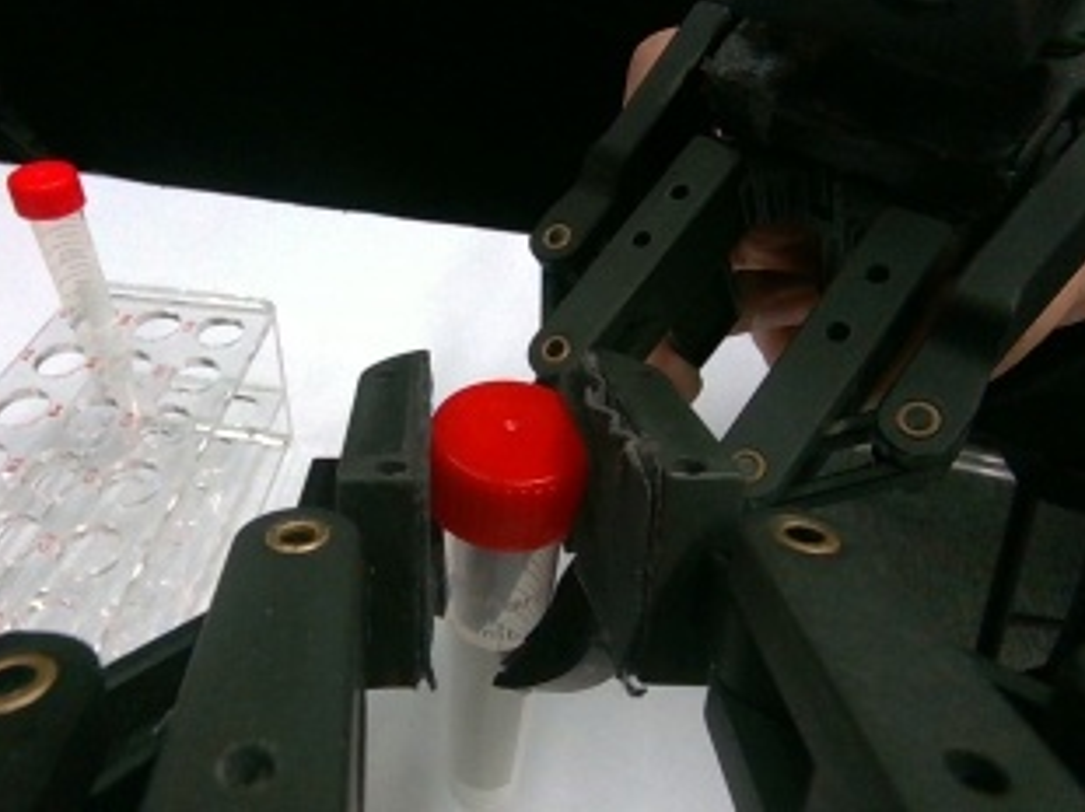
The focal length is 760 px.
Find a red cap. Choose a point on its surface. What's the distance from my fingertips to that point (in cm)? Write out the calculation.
Where the fingertips would meet: at (498, 443), depth ≈ 11.4 cm
Red cap: at (43, 187), depth ≈ 23.1 cm
Forward = object depth − fingertip depth = 23.1 − 11.4 = 11.7 cm
Right of the fingertips ≈ -12.9 cm
Down from the fingertips ≈ -7.0 cm
Straight-line distance = √(forward² + right² + down²) = √(11.7² + (-12.9)² + (-7.0)²) = 18.8 cm
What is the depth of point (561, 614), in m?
0.11
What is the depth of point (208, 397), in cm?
24.7
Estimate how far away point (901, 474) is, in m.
0.10
